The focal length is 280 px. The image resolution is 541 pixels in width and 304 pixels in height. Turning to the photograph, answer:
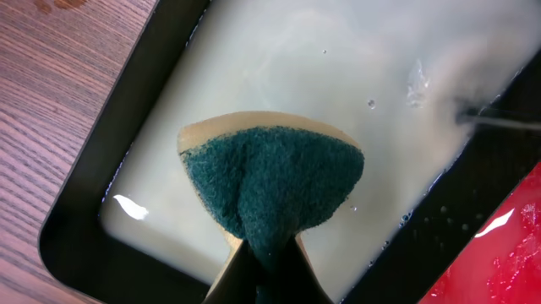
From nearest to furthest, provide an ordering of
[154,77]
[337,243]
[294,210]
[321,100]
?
[294,210] < [154,77] < [321,100] < [337,243]

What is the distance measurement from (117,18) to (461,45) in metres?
0.192

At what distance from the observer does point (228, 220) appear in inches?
3.31

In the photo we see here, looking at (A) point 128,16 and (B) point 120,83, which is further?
(A) point 128,16

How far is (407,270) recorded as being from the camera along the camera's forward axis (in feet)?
0.528

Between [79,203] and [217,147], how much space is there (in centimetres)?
10.8

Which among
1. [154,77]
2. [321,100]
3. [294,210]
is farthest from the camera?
[321,100]

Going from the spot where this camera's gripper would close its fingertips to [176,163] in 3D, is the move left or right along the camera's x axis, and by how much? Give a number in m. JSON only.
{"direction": "left", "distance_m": 0.056}

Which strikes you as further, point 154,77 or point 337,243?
point 337,243

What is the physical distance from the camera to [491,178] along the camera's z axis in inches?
5.73

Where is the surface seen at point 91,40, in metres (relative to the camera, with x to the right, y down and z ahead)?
(-0.098, -0.061, 0.149)

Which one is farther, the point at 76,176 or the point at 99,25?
the point at 99,25

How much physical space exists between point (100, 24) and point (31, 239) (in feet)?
0.466

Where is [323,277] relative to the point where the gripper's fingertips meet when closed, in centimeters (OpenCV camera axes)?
(3.6, 5.1, 9.0)

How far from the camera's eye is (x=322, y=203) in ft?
0.300

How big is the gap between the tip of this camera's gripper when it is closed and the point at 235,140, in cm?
4.0

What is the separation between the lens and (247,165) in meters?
0.084

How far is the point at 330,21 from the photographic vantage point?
15.0 centimetres

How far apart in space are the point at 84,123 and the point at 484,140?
23.4cm

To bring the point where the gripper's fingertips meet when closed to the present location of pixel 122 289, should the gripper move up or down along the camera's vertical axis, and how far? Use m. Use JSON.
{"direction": "down", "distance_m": 0.042}

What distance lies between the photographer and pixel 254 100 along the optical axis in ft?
0.517

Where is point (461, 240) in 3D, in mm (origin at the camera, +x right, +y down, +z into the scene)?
(100, 46, 143)

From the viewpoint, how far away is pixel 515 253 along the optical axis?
0.190m

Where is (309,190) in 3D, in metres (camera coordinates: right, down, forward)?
(0.012, 0.012, 0.088)

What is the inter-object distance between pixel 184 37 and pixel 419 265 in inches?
7.15

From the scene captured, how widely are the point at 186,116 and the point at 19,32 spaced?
9.8cm

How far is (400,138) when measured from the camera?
16.7cm
